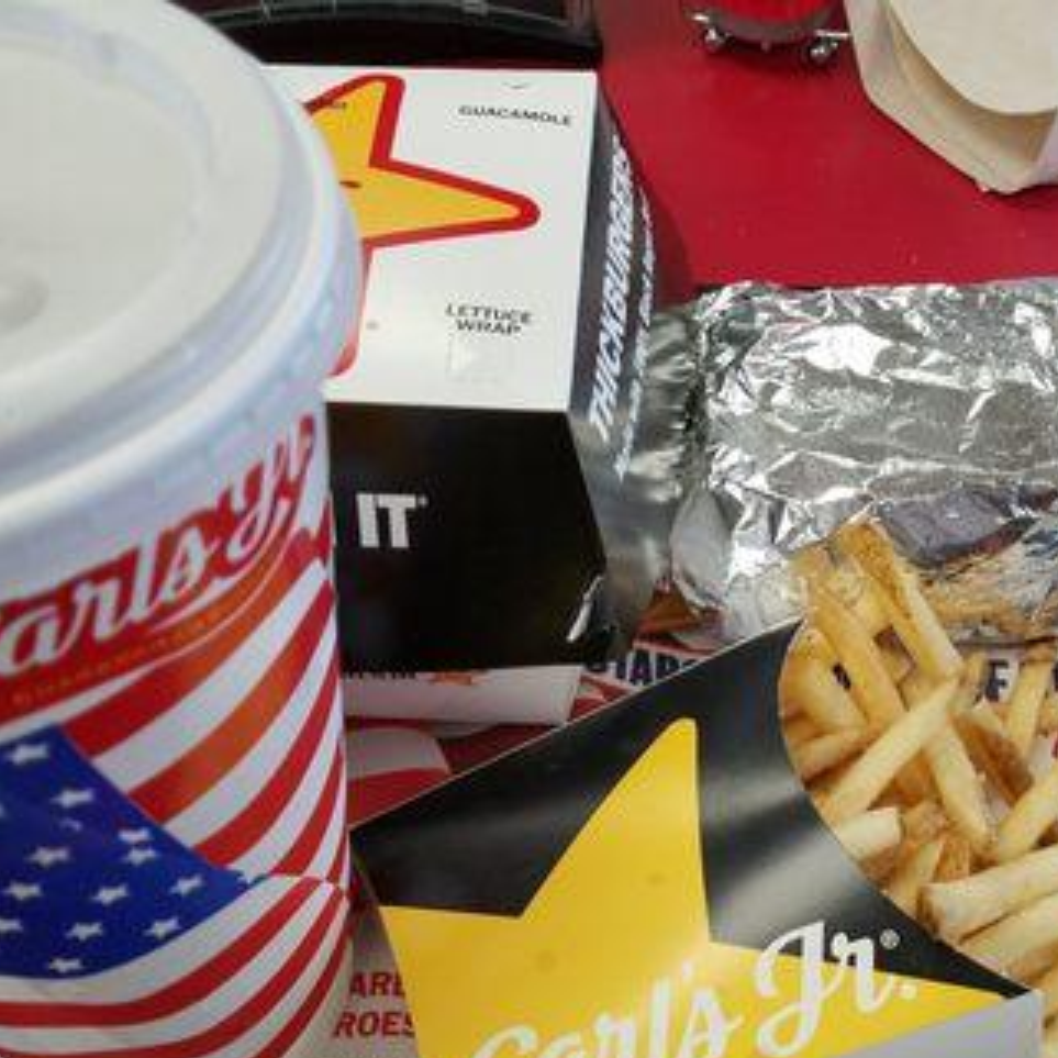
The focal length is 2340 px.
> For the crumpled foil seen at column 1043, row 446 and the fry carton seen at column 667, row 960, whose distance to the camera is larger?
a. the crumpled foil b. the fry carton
a. the crumpled foil
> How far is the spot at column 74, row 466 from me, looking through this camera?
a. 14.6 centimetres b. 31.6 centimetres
b. 31.6 centimetres
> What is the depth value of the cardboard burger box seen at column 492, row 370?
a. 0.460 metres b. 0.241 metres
a. 0.460 metres
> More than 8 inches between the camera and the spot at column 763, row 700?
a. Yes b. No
a. Yes
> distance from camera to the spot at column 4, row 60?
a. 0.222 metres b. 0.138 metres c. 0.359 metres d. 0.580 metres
c. 0.359 metres
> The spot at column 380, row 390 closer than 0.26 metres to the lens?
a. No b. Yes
a. No
